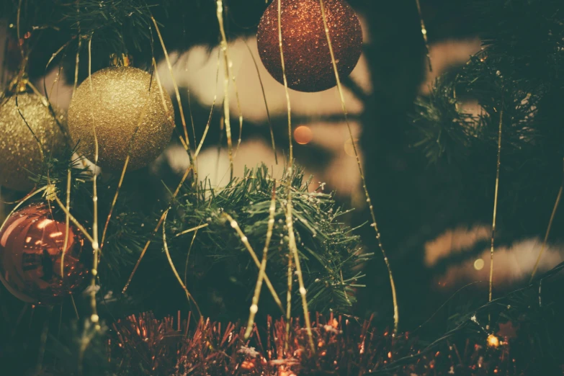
### The tinsel garland located at (295, 353) or the spot at pixel (377, 160): which one is farther away from the camera?
The spot at pixel (377, 160).

### The spot at pixel (425, 303) vs the spot at pixel (348, 255), which is nearer the lens?
The spot at pixel (348, 255) is the nearer one.

### Looking at this photo, is the hanging ornament located at (121, 117) farther from the camera than the spot at pixel (428, 199)?
no

